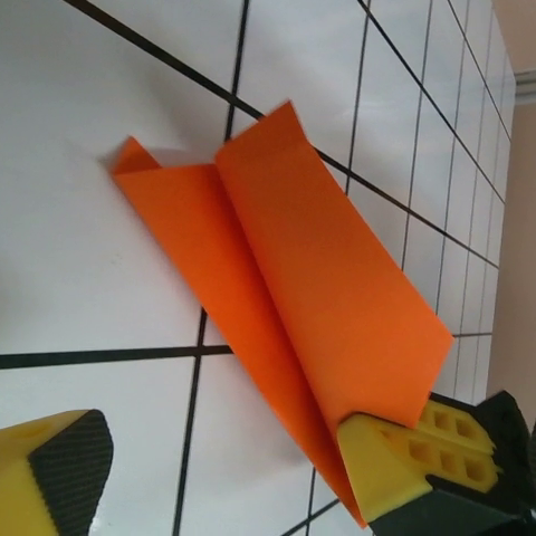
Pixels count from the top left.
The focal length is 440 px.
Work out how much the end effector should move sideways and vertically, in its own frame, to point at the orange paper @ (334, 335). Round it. right: 1cm; down: 2cm
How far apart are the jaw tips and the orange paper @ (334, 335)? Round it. approximately 7cm
